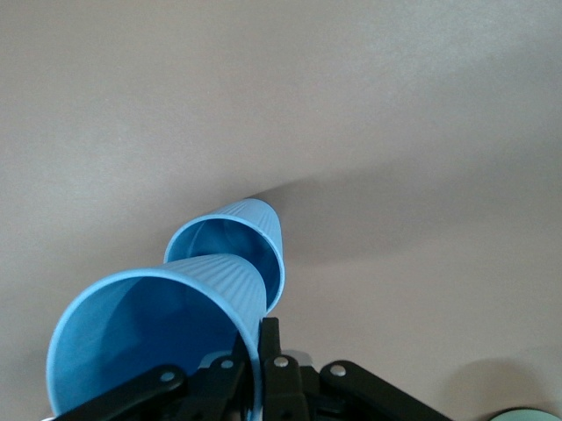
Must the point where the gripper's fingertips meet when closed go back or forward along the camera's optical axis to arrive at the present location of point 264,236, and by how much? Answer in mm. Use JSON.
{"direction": "forward", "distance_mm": 69}

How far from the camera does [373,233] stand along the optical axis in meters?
0.321

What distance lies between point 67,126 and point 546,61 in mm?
418

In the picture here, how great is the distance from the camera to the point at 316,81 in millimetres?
288

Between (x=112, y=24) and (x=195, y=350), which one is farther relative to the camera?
(x=112, y=24)

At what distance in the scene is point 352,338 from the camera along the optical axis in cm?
35.3

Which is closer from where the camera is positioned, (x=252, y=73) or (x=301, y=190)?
(x=252, y=73)

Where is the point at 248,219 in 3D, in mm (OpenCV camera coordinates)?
(-24, 5, 233)

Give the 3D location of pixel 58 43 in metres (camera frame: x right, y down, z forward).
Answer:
(-0.198, -0.148, 0.296)

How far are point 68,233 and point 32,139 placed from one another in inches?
3.81

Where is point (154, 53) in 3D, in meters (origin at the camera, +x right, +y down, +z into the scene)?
(-0.111, -0.137, 0.292)

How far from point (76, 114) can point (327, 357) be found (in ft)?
1.137

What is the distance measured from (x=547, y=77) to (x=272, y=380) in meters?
0.317

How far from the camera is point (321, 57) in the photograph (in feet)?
0.926

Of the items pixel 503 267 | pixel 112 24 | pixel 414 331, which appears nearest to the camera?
pixel 112 24

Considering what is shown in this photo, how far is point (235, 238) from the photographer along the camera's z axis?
0.316 metres

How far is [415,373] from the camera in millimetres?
358

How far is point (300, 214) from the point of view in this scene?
32.1 centimetres

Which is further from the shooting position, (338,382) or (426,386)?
(426,386)

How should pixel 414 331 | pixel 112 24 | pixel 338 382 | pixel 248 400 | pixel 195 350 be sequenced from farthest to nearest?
pixel 414 331 → pixel 112 24 → pixel 195 350 → pixel 248 400 → pixel 338 382

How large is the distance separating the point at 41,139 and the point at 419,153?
35.1 centimetres

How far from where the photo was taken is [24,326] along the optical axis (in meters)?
0.384

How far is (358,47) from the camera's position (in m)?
0.278

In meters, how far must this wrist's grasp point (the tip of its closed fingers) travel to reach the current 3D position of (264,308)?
0.018

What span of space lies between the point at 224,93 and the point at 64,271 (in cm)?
25.6

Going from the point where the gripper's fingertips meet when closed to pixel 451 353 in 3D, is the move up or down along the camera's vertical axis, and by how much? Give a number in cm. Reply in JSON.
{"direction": "down", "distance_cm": 8.7}

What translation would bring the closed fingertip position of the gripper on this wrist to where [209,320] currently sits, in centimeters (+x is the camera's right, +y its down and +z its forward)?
(-3.5, 0.8, 4.8)
